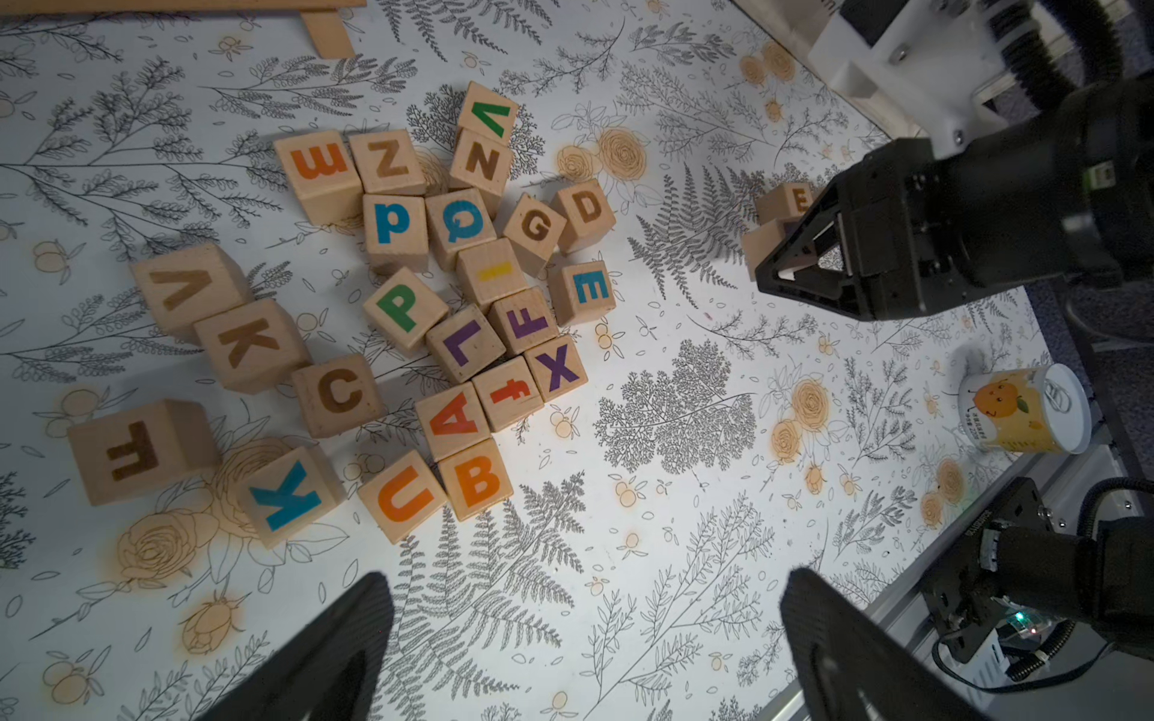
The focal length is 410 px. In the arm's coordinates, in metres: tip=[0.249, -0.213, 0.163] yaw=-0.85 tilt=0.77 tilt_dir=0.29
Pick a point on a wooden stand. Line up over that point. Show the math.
Wooden stand: at (326, 43)
Where the gripper would land: (483, 509)
Error right in the image ≈ -0.103 m
Error up in the image ≈ 0.242 m
Image right, in the arm's axes = (cos(yaw), sin(yaw)) = (cos(-0.85), sin(-0.85)) = (0.660, -0.751)
Image up, in the arm's axes = (-sin(yaw), cos(yaw)) = (0.751, 0.660)
Move = error right × image right + error up × image up = -0.103 × (0.660, -0.751) + 0.242 × (0.751, 0.660) = (0.114, 0.237) m
Goal = tip + move = (0.249, -0.213) + (0.114, 0.237) = (0.363, 0.024) m
Length of the move = √(0.114² + 0.237²) = 0.263 m
Already lined up (within 0.02 m)? 0.263 ≥ 0.02, so no
